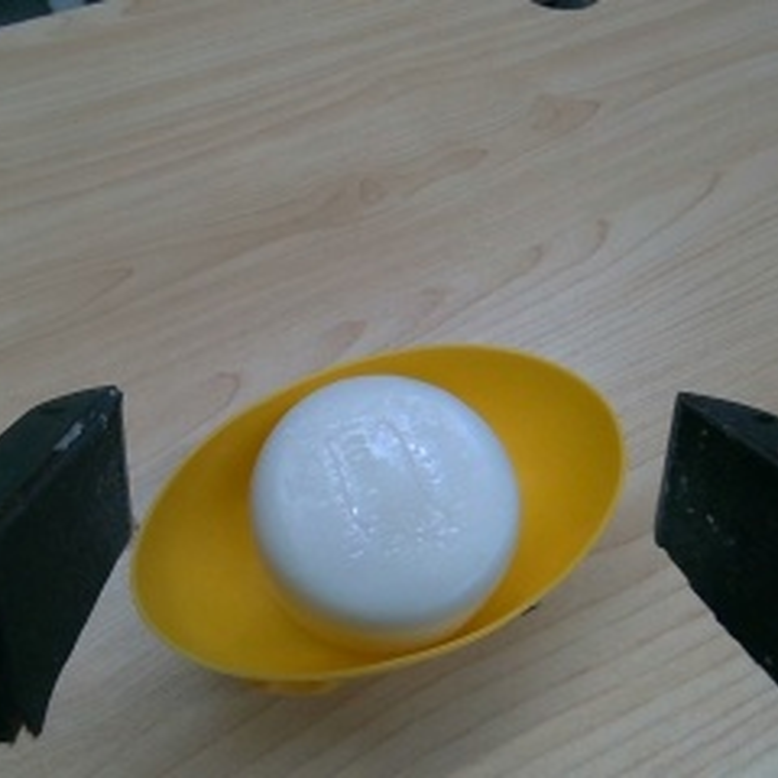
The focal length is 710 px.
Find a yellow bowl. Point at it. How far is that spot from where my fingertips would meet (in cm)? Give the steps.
Where the fingertips would meet: at (384, 436), depth: about 11.4 cm
Yellow bowl: at (212, 611), depth: about 17.2 cm
Forward = object depth - fingertip depth = 17.2 - 11.4 = 5.8 cm
Right of the fingertips: about -3.7 cm
Down from the fingertips: about 4.7 cm
Distance = sqrt(forward^2 + right^2 + down^2) = sqrt(5.8^2 + (-3.7)^2 + 4.7^2) = 8.3 cm
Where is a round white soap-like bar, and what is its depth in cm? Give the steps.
Location: (384, 478)
Edges: (385, 377), (385, 646)
Size in pixels = 646 - 377 = 269 px
True size: about 6.4 cm
Depth = focal length * true size / size in pixels = 710 * 6.4 / 269 = 16.9 cm
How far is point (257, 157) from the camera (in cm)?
30.5
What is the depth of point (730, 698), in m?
0.201
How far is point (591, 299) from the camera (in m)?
0.272
